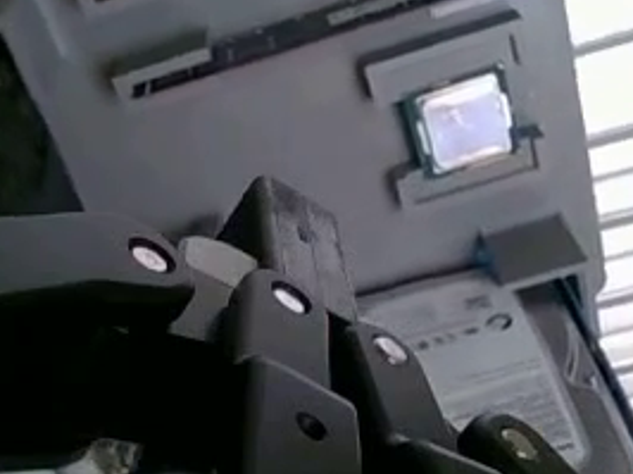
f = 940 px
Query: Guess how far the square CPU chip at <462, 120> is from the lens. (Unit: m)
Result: 0.344
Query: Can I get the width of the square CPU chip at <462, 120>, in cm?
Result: 3.6
